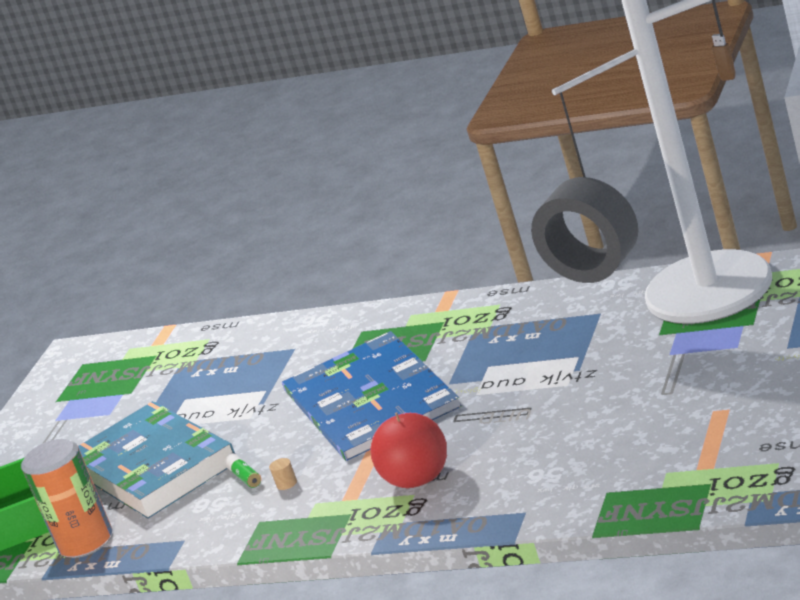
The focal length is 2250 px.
will need to grip the roll of tape, how wide is it
Give it in cm. Number only. Answer: 11
What's the depth of the USB stick in this frame in cm? Number only. Answer: 245
